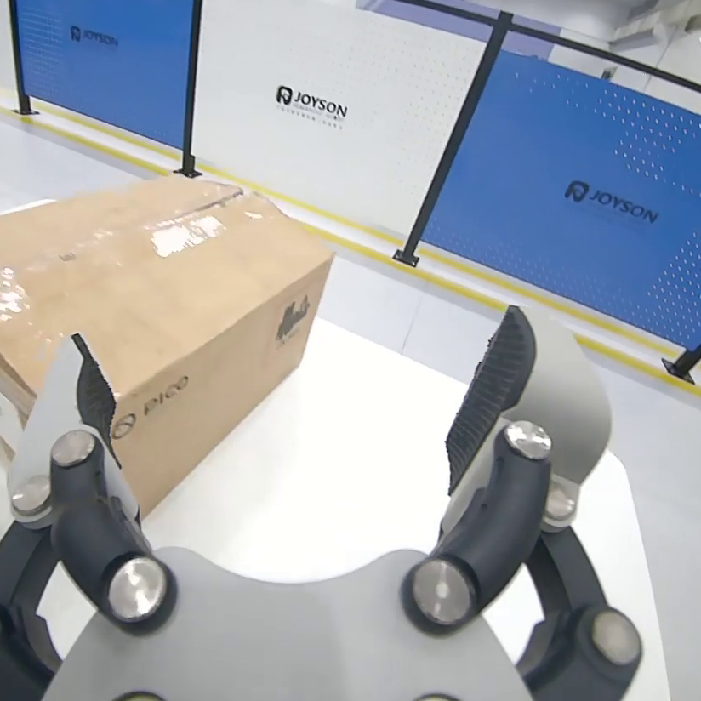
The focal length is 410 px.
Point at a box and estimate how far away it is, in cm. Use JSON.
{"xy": [191, 287], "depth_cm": 31.8}
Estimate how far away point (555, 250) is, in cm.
197.9
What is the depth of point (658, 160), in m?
1.608
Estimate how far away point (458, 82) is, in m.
1.834
